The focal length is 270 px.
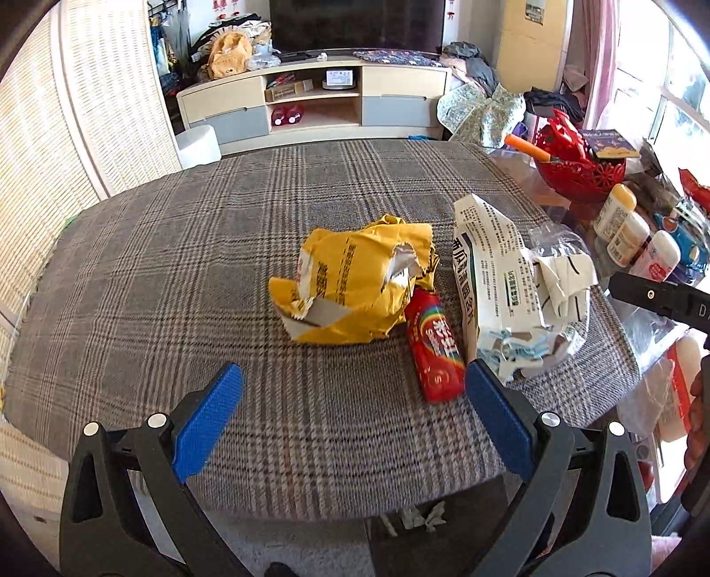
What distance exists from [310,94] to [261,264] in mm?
1380

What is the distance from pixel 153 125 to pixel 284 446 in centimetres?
112.1

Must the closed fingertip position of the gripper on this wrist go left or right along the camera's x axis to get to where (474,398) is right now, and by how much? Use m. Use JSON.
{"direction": "right", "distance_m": 0.048}

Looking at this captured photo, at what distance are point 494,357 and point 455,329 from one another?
0.189 feet

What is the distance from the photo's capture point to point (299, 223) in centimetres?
31.6

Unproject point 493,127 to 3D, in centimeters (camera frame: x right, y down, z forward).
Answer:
(74.4, -85.7, 115.2)

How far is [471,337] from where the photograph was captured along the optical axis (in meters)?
0.194

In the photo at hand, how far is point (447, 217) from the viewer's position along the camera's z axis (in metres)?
0.324

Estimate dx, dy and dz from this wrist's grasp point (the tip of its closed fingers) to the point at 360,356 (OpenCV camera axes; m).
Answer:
(0.005, 0.021, 0.086)

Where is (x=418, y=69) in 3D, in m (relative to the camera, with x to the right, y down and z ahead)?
(0.328, -1.120, 1.060)

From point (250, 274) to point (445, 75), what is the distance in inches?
59.53

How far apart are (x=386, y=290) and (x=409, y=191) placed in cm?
24.8

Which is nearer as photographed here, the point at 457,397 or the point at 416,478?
the point at 416,478

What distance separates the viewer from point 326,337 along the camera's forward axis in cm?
18.9

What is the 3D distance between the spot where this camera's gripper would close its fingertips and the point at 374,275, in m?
0.054

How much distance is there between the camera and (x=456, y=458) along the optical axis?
163mm

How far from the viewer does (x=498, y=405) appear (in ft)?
0.251

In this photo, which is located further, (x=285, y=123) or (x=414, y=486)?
(x=285, y=123)

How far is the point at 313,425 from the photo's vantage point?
0.594 feet

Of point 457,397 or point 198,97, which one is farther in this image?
point 198,97

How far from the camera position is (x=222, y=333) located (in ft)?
0.746

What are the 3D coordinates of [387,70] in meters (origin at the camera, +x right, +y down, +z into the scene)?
(0.161, -1.092, 1.059)

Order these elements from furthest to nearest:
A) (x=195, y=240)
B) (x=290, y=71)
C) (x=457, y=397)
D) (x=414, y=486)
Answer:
(x=290, y=71)
(x=195, y=240)
(x=457, y=397)
(x=414, y=486)

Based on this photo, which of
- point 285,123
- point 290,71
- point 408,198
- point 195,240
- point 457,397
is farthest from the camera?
point 285,123

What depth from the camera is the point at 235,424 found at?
17.7 cm

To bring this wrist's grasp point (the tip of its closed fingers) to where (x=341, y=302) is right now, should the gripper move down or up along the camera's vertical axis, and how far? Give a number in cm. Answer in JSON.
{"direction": "up", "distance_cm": 2.5}

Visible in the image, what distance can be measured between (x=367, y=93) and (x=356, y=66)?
0.553 ft
